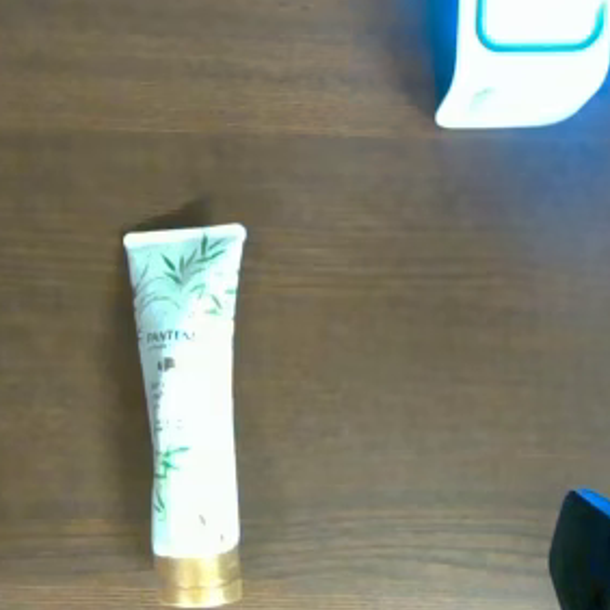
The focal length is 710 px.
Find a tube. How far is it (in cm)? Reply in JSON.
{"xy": [182, 262], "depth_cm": 41.4}
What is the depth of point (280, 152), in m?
0.452
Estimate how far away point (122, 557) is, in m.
0.419
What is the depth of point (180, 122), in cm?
45.3
